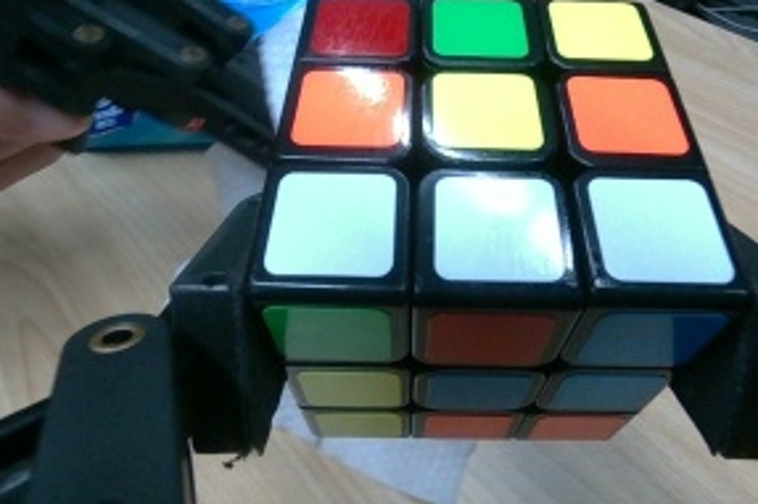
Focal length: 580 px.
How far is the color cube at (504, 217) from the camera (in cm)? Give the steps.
Physical size ≈ 5.7 cm
Endpoints: (263, 214), (723, 221)
Apparent size = √((723 − 263)² + (221 − 214)²) = 460 px
Depth = focal length × physical size / apparent size = 580 × 5.7 / 460 = 7.2 cm
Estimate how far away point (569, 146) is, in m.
0.077
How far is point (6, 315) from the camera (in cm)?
23.0
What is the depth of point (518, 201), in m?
0.072
